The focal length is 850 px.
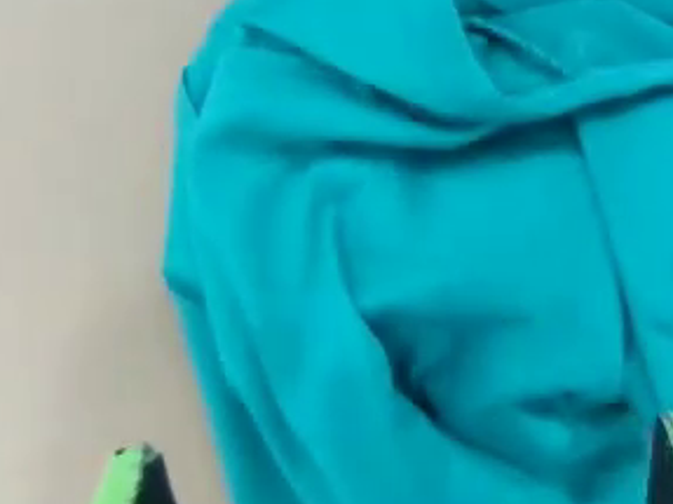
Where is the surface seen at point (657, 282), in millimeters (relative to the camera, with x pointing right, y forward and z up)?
(71, 180, -7)

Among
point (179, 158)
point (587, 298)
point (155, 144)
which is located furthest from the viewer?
point (155, 144)

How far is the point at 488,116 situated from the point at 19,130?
15.6 cm

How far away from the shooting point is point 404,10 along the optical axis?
207mm

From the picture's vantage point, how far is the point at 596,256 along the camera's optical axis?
0.185 meters

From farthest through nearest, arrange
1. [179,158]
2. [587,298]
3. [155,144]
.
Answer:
[155,144]
[179,158]
[587,298]

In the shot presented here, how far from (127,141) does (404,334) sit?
0.375 ft

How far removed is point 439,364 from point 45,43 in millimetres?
164

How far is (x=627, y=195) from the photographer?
187mm

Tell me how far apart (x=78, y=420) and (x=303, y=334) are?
114 millimetres

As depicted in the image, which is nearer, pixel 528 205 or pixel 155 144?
pixel 528 205

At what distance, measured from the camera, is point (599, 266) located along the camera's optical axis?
184mm

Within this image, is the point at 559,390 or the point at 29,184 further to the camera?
the point at 29,184

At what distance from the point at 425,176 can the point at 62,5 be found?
0.448 ft

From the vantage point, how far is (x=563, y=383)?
184 mm

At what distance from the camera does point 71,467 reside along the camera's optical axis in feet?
0.917

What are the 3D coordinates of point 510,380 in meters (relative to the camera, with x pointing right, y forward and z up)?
(0.039, 0.188, -0.029)

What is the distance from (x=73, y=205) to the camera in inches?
10.48

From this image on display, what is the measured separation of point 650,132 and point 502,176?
37mm

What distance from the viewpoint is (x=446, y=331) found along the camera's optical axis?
0.639 ft

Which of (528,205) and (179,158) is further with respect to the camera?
(179,158)

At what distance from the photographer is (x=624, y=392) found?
186 millimetres

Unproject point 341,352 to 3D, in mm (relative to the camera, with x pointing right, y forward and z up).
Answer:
(1, 198, -23)
